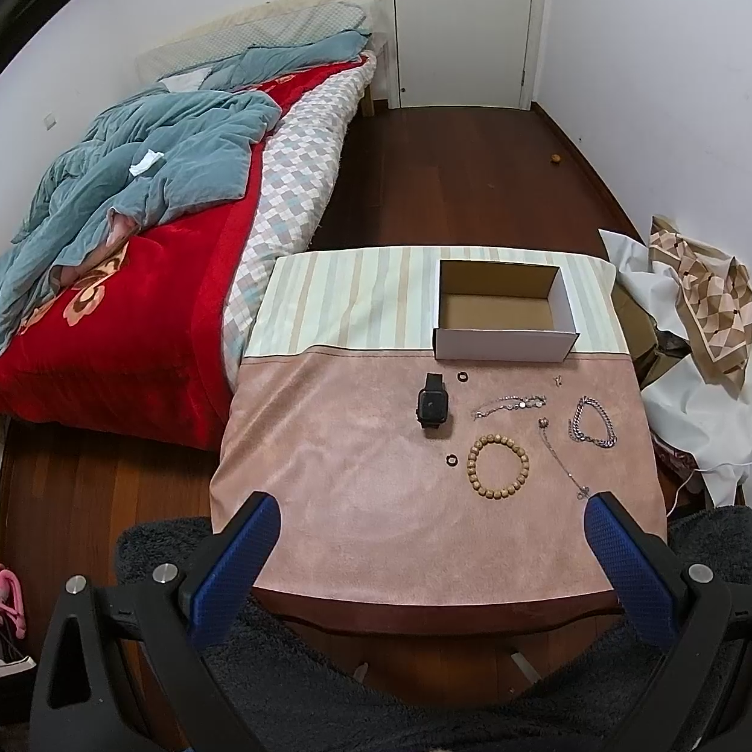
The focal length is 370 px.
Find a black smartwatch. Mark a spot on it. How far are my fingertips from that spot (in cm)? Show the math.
Where the fingertips would meet: pixel (428, 482), depth ~ 13.1 cm
Black smartwatch: pixel (432, 399), depth ~ 41.7 cm
Ahead = object depth - fingertip depth = 41.7 - 13.1 = 28.6 cm
Right of the fingertips ~ 0.3 cm
Down from the fingertips ~ -1.9 cm
Straight-line distance = sqrt(ahead**2 + right**2 + down**2) = sqrt(28.6**2 + 0.3**2 + (-1.9)**2) = 28.7 cm
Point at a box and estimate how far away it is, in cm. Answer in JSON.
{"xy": [492, 309], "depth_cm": 53.3}
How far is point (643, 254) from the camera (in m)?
0.932
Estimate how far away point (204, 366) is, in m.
0.493
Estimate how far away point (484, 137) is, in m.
1.678
